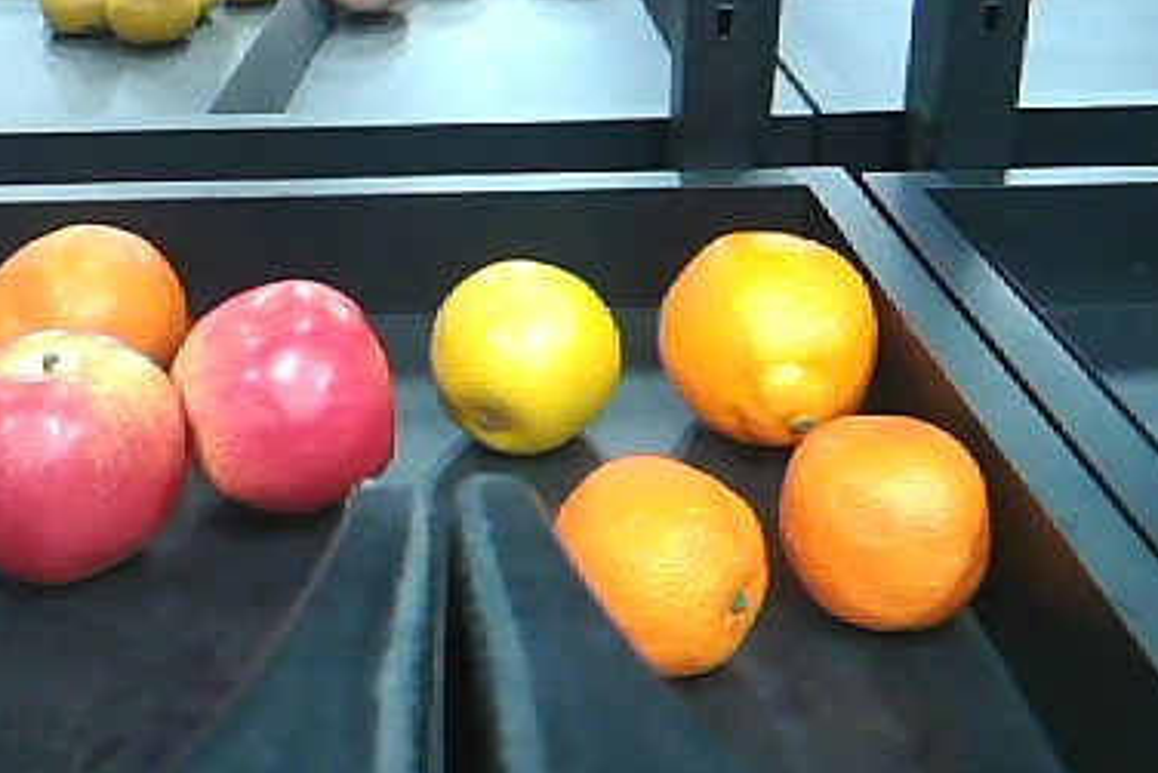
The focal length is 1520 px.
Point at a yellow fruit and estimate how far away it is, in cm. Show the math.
Location: (522, 337)
Opposite edges: (482, 269), (567, 439)
Apparent span = √((567 - 482)² + (439 - 269)²) = 190 px
Physical span ≈ 8.3 cm
Depth = focal length × physical span / apparent span = 1520 × 8.3 / 190 = 66.4 cm
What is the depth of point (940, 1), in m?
0.80
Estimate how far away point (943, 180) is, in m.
0.80
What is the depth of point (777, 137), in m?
0.89
